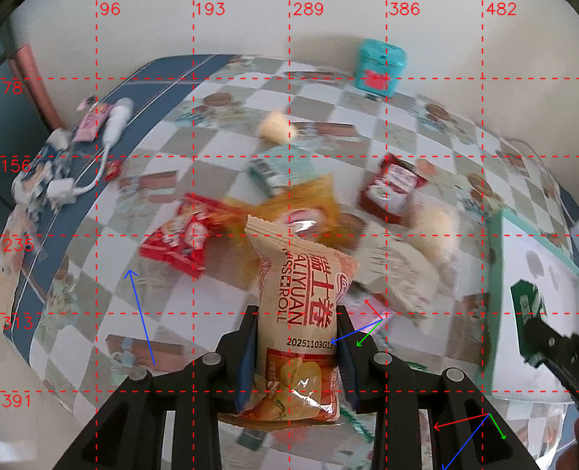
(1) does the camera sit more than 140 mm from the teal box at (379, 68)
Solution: yes
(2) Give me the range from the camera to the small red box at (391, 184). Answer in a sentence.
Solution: The small red box at (391, 184) has a depth from the camera of 242 mm.
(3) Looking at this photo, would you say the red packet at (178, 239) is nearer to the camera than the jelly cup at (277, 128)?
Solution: yes
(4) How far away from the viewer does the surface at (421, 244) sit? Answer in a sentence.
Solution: From the viewpoint of this photo, the surface at (421, 244) is 207 mm away.
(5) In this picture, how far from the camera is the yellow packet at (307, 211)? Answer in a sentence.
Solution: The picture puts the yellow packet at (307, 211) at a depth of 199 mm.
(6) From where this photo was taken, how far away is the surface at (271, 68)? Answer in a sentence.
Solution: The camera's distance to the surface at (271, 68) comes out to 404 mm.
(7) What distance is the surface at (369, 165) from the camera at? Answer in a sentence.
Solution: From the lens, the surface at (369, 165) is about 286 mm away.
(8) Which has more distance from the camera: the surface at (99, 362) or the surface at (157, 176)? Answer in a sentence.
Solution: Out of the surface at (157, 176) and the surface at (99, 362), the one further from the camera is the surface at (157, 176).
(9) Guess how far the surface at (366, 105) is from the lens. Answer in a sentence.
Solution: The surface at (366, 105) appears at a camera distance of 351 mm.
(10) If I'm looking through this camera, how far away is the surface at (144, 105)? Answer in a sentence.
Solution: The surface at (144, 105) has a depth from the camera of 356 mm.
